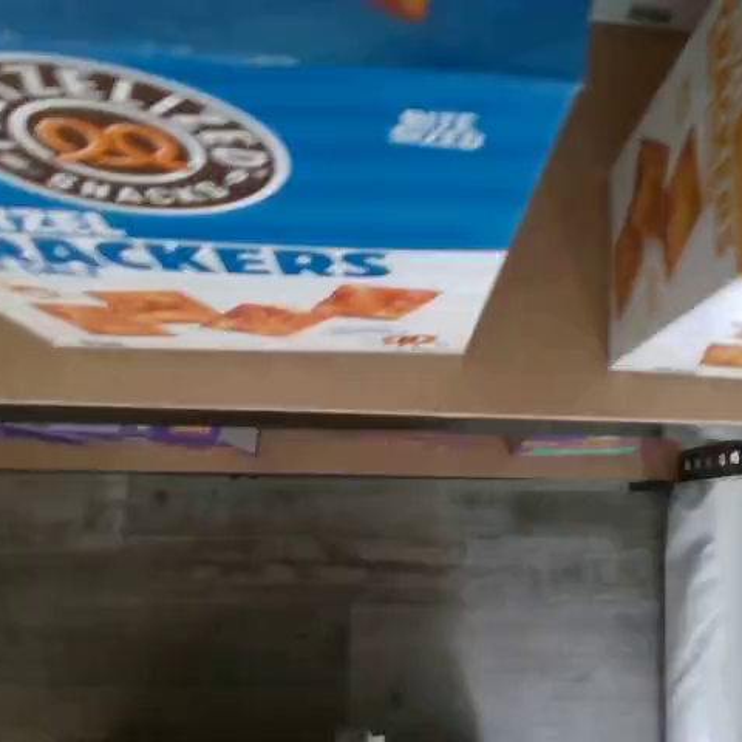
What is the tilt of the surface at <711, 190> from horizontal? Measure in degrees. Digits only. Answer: 89
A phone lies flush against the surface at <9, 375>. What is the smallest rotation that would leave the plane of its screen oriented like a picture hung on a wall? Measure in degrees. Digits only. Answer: 90
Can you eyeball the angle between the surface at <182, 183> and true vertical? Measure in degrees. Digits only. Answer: 6
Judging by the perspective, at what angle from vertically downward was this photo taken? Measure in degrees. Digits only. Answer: 8
